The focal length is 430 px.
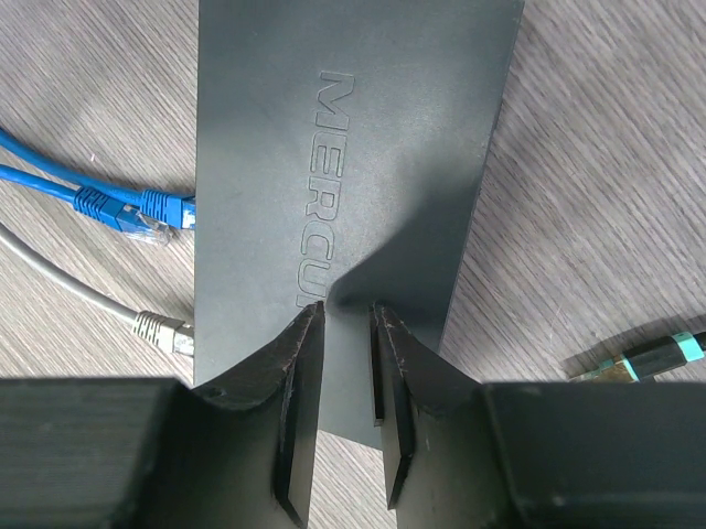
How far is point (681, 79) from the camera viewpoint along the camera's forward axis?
0.418ft

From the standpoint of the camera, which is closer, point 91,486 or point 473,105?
point 91,486

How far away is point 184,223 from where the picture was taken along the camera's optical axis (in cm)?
17.7

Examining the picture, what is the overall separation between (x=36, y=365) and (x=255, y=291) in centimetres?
18.9

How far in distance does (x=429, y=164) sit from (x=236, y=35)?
7.4 cm

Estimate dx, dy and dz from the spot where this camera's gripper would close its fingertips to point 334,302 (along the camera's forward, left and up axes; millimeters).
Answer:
(7, 4, 4)

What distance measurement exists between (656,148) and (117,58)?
20.7 cm

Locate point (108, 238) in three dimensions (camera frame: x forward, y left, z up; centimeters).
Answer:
(21.2, 12.2, 1.3)

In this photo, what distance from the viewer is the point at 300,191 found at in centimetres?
14.7

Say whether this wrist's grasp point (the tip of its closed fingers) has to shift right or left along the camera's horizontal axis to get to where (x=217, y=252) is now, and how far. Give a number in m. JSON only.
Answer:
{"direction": "left", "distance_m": 0.049}

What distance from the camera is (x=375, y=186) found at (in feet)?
0.458

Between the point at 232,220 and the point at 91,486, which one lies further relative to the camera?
the point at 232,220

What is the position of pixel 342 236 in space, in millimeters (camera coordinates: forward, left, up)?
(148, 4, 9)

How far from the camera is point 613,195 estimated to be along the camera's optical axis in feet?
0.464

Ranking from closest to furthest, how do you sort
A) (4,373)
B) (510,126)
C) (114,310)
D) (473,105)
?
(473,105), (510,126), (114,310), (4,373)

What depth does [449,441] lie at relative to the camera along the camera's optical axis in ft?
0.157

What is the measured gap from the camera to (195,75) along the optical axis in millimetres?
173

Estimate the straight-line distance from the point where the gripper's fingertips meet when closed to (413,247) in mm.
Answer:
33

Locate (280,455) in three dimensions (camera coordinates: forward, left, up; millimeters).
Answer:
(69, 12, -31)

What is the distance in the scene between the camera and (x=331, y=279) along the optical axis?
0.154 m

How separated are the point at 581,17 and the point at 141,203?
175 millimetres

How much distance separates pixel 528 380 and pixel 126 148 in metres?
0.199

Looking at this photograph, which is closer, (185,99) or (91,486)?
(91,486)

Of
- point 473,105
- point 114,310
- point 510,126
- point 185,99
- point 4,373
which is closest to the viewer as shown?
point 473,105

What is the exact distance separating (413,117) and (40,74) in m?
0.179

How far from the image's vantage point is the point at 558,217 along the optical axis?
0.488 feet

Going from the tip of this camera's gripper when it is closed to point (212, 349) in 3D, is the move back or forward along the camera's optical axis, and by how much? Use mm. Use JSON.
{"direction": "forward", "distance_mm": 30}
